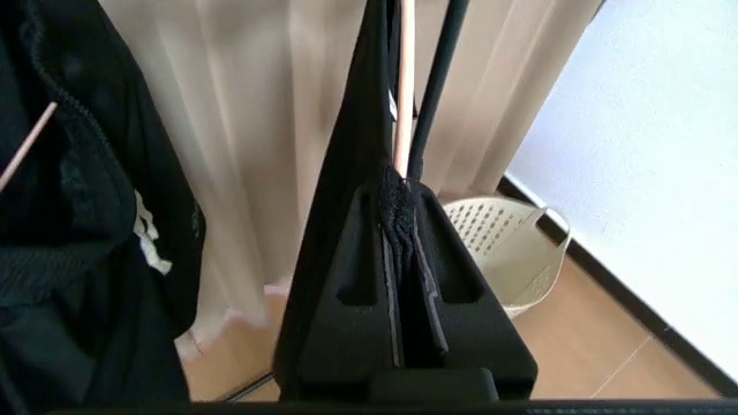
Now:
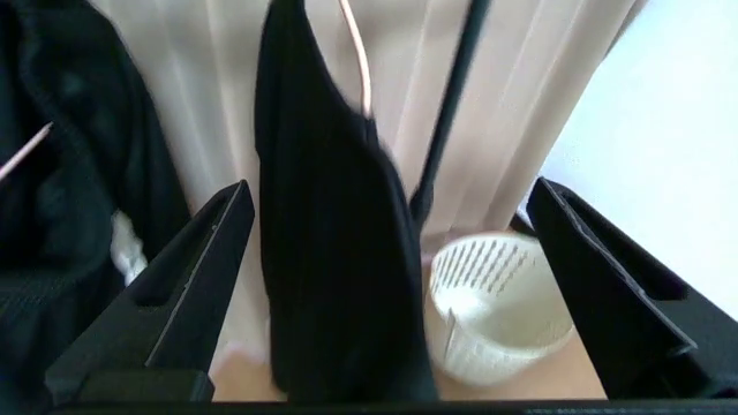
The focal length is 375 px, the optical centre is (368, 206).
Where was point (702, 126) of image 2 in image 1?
[683, 87]
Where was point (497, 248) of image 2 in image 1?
[484, 211]
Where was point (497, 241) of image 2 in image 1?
[484, 204]
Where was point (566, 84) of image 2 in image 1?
[553, 47]
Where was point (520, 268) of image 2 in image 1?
[506, 229]
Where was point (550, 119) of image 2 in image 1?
[537, 82]
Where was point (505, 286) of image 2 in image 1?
[492, 246]
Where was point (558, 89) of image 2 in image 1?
[545, 52]
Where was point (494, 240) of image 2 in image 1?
[481, 203]
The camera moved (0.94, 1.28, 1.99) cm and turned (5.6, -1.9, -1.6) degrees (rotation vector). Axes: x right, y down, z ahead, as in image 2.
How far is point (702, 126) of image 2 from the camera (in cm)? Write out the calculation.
Same point in image 1: (683, 87)
Lens distortion: small
Corrected for the turn = (683, 87) rotated by (-5.6, 1.9, 1.6) degrees = (699, 132)
Disparity in y = 132 - 126 = 6 px, too small to triangulate
Depth ≈ 90.0 cm
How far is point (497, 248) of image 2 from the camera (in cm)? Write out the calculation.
Same point in image 1: (484, 211)
Lens distortion: small
Corrected for the turn = (484, 211) rotated by (-5.6, 1.9, 1.6) degrees = (498, 252)
Disparity in y = 252 - 248 = 4 px, too small to triangulate
Depth ≈ 123.3 cm
